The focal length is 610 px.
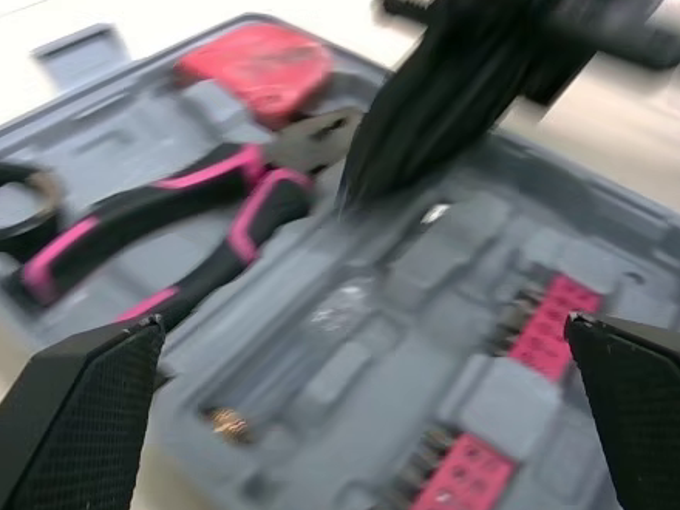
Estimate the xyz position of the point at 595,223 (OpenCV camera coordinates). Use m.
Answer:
(0.102, -0.012, 0.246)

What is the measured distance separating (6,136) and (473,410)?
0.20 meters

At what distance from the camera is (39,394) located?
0.07 m

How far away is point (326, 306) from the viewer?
19.3 centimetres

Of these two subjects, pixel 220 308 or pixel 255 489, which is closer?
pixel 255 489

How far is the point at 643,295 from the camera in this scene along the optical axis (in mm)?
218

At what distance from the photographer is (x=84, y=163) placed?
233 mm

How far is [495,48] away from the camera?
194mm

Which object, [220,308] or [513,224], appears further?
[513,224]

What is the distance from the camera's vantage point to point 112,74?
25.6cm

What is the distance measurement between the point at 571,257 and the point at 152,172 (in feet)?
0.53

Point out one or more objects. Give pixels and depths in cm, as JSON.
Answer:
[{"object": "red tape measure", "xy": [252, 68], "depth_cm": 27.9}, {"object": "pliers", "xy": [183, 214], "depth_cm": 21.9}]

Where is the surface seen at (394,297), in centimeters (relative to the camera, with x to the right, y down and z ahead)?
(1.8, 1.4, 20.3)

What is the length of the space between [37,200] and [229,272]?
0.08 m

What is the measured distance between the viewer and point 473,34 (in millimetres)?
194

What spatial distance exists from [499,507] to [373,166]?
11.1 centimetres

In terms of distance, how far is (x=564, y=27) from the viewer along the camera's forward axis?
180mm
